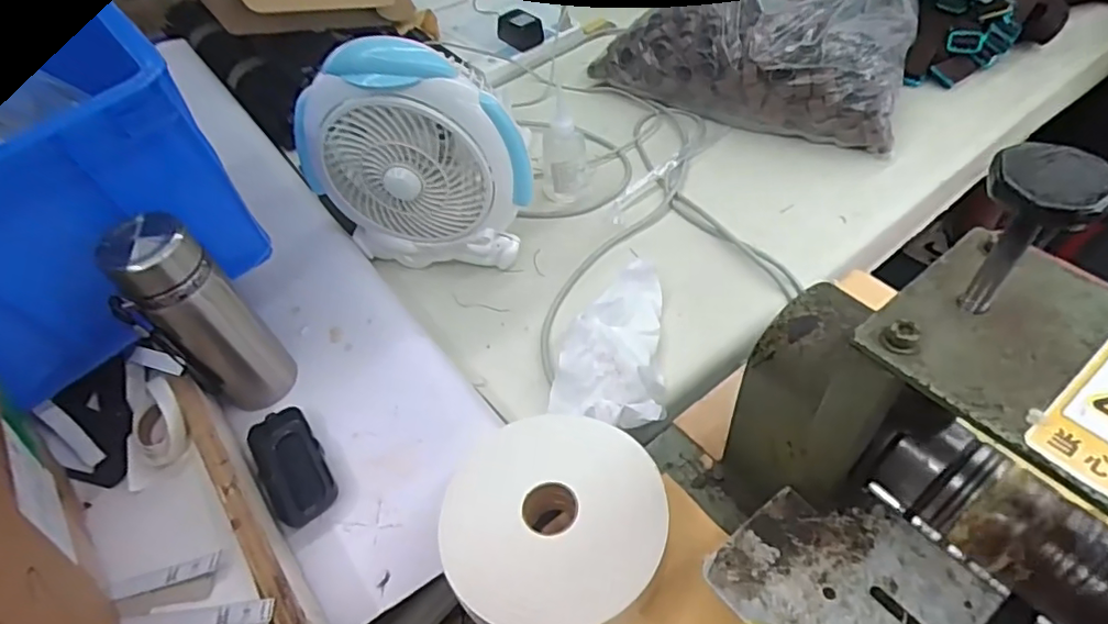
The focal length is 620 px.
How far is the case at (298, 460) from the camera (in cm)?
54.4
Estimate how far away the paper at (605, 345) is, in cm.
64.9
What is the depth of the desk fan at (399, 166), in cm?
68.8
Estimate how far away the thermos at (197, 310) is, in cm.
53.8
